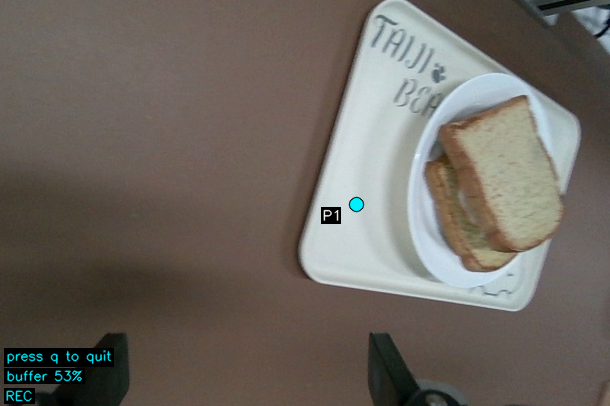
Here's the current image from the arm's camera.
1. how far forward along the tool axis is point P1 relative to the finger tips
223 mm
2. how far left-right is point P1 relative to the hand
right by 86 mm
